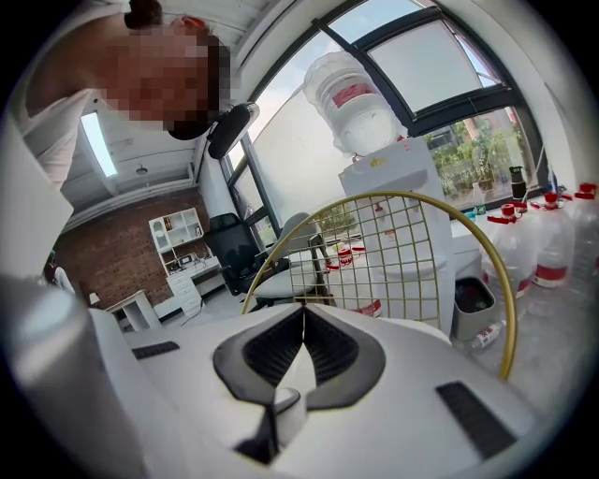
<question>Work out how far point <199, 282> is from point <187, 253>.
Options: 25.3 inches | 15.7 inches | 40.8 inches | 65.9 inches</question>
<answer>25.3 inches</answer>
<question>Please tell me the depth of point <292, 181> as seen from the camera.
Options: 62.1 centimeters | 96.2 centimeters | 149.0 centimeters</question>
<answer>149.0 centimeters</answer>
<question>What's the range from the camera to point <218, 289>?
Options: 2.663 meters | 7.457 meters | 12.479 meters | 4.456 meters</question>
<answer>2.663 meters</answer>
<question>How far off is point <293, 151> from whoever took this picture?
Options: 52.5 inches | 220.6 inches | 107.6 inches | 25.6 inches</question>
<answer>52.5 inches</answer>
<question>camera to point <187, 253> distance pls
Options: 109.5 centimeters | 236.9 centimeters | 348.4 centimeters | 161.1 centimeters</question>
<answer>236.9 centimeters</answer>
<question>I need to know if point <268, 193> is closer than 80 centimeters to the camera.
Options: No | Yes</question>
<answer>No</answer>
